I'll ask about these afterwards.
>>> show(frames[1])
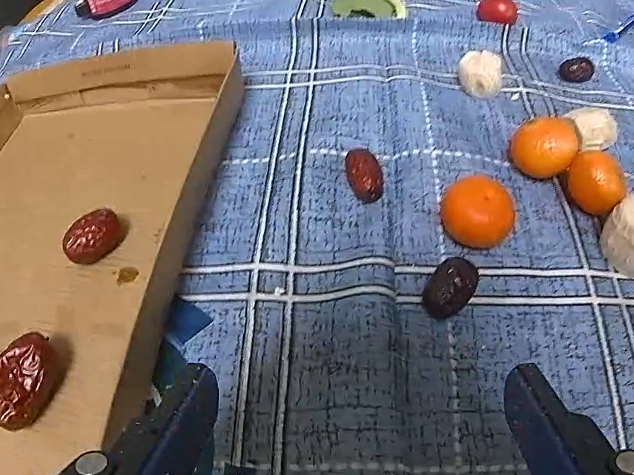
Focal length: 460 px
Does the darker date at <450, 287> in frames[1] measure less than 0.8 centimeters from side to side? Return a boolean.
false

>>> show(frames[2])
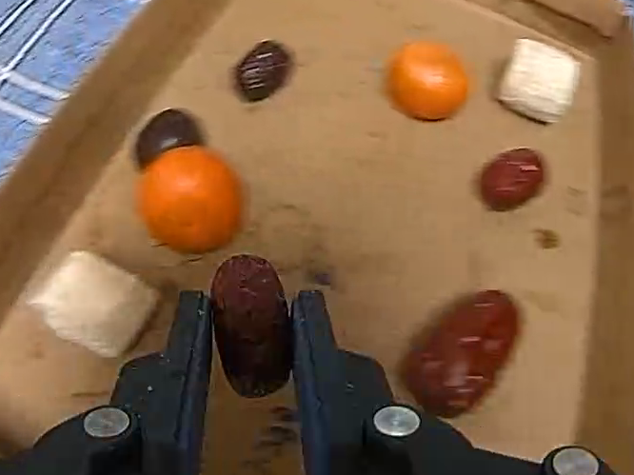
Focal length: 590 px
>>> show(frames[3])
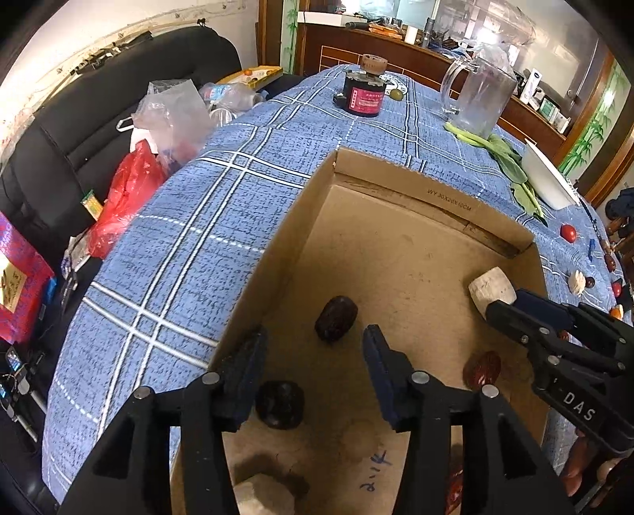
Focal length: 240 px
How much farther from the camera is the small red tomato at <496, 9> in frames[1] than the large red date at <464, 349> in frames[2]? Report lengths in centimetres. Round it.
16

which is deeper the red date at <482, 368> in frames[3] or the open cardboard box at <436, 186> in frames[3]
open cardboard box

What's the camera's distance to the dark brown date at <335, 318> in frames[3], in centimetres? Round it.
13

